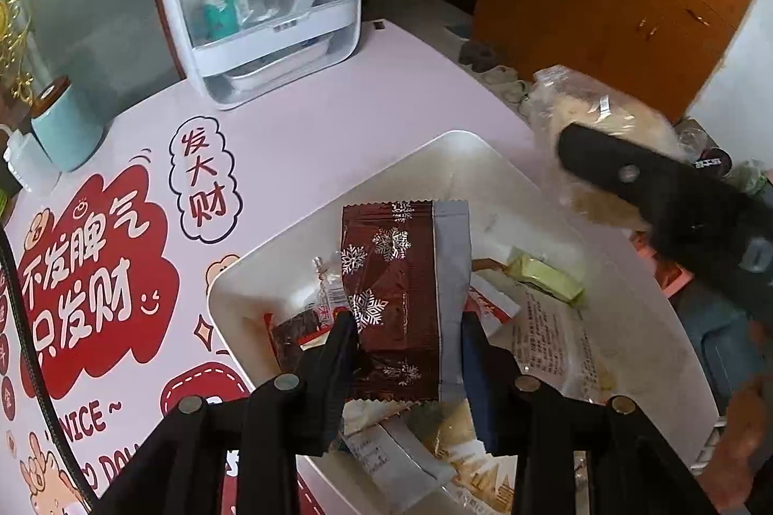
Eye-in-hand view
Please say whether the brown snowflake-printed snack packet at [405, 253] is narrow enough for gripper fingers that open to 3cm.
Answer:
no
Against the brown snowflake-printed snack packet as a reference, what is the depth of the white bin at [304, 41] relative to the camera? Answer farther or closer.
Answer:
farther
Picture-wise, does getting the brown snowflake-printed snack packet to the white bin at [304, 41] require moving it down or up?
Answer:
up
